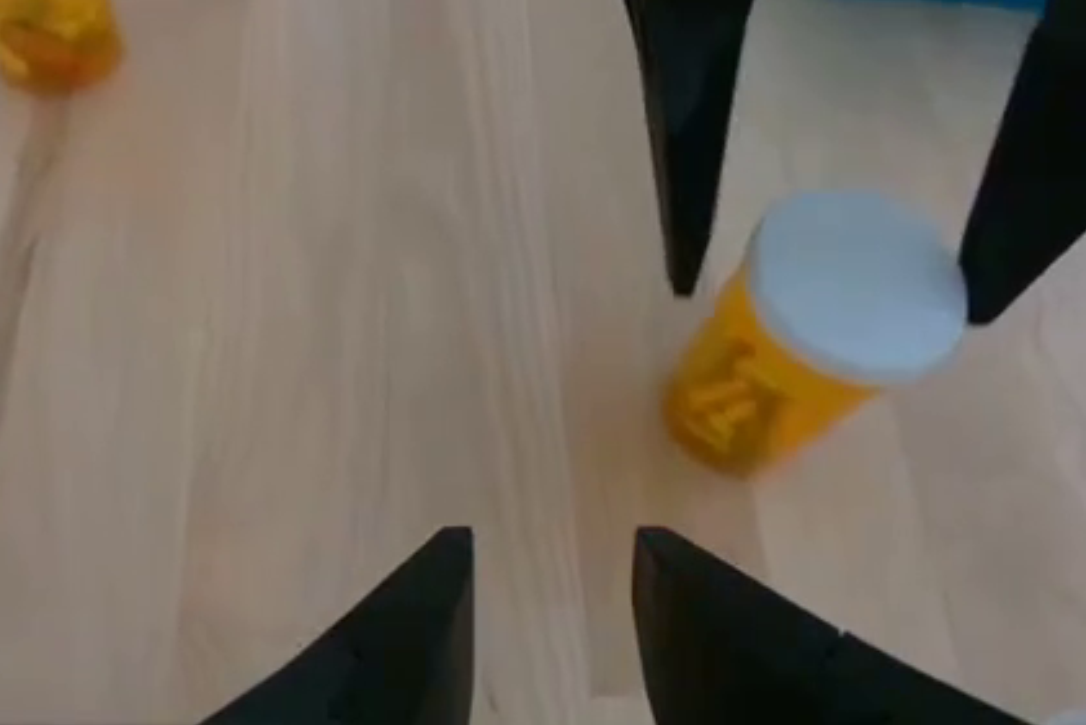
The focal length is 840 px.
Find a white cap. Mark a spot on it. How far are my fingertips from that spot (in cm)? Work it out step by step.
Where the fingertips would meet: at (552, 556), depth ~ 10.9 cm
White cap: at (855, 272), depth ~ 16.6 cm
Forward = object depth - fingertip depth = 16.6 - 10.9 = 5.7 cm
Right of the fingertips ~ 6.6 cm
Down from the fingertips ~ -4.7 cm
Distance = sqrt(forward**2 + right**2 + down**2) = sqrt(5.7**2 + 6.6**2 + (-4.7)**2) = 9.9 cm
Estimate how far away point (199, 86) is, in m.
0.249
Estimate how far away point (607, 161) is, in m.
0.257
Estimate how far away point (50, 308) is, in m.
0.212
